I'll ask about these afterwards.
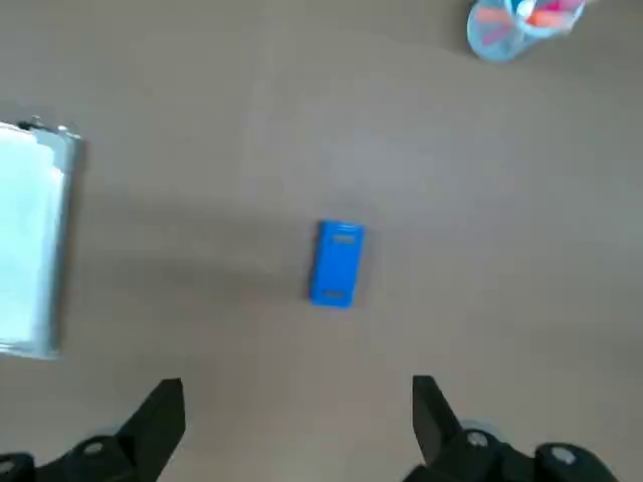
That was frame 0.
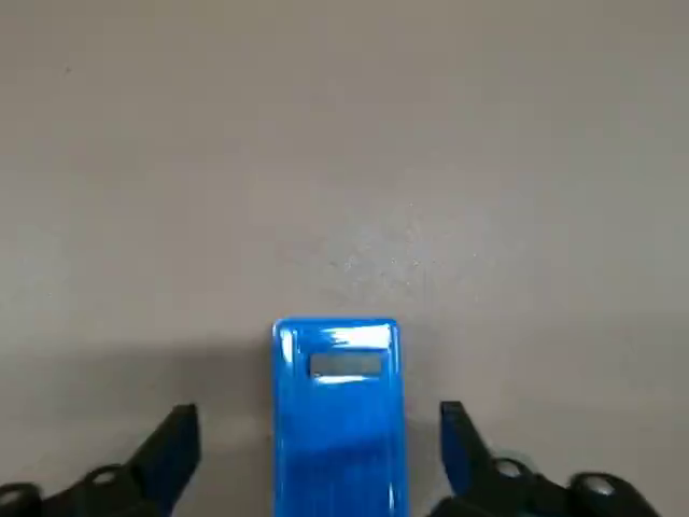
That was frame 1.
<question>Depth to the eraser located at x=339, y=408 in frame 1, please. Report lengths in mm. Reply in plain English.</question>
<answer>Maybe 162mm.</answer>
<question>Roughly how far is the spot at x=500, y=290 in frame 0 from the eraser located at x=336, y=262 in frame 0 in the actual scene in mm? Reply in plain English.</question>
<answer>The distance is about 239mm.</answer>
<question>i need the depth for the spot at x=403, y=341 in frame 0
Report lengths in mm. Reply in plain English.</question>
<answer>Approximately 542mm.</answer>
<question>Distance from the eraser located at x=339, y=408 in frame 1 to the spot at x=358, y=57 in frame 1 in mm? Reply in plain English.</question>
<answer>Roughly 172mm in a straight line.</answer>
